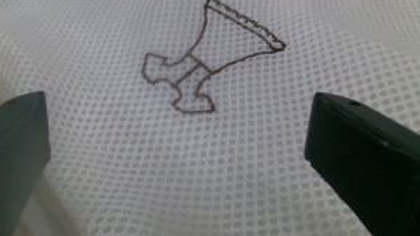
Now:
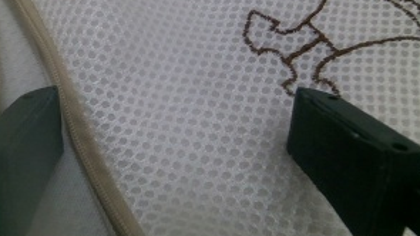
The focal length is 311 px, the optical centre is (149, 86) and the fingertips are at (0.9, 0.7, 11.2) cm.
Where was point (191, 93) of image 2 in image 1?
[105, 122]
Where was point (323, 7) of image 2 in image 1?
[200, 41]
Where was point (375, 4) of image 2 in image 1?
[237, 33]
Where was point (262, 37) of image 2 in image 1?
[155, 71]
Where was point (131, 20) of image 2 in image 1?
[56, 72]
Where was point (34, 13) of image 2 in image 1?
out of view
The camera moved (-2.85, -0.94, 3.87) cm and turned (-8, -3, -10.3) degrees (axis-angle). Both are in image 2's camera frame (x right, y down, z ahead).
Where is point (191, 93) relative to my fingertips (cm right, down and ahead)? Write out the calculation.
Match in image 1: (105, 122)
Lens distortion: small
Without the rotation = (105, 122) rotated by (8, 3, 10.3) degrees = (120, 72)
Parallax in x = 120 - 191 = -71 px
Pixels from centre = 120 - 149 = -29 px
Depth = (focal length * move right - pixels from centre * move ahead) / parallax = (311 * (-2.85) - (-29) * 3.87) / (-71) = (-886.35 - (-112.23)) / (-71) = -774.12 / (-71) = 10.9 cm
Right of the camera = (x - centre x) * depth / focal length = (191 - 149) * 10.9 / 311 = 1.5 cm
Down from the camera = (y - centre y) * depth / focal length = (93 - 86) * 10.9 / 311 = 0.2 cm
Offset = (right, down, depth) - fingertips = (1.5, 0.2, 10.9) - (0.9, 0.7, 11.2) = (0.6, -0.5, -0.3) cm
Between the fingers? yes
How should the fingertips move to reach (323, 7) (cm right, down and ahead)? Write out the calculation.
Match in image 1: (200, 41)
Lens distortion: small
Without the rotation = (200, 41) rotated by (8, 3, 10.3) degrees = (230, 7)
Parallax in x = 230 - 323 = -93 px
Pixels from centre = 230 - 149 = 81 px
Depth = (focal length * move right - pixels from centre * move ahead) / parallax = (311 * (-2.85) - 81 * 3.87) / (-93) = (-886.35 - 313.47) / (-93) = -1199.82 / (-93) = 12.9 cm
Right of the camera = (x - centre x) * depth / focal length = (323 - 149) * 12.9 / 311 = 7.2 cm
Down from the camera = (y - centre y) * depth / focal length = (7 - 86) * 12.9 / 311 = -3.3 cm
Offset = (right, down, depth) - fingertips = (7.2, -3.3, 12.9) - (0.9, 0.7, 11.2) = (6.3, -4.0, 1.7) cm
Between the fingers? no
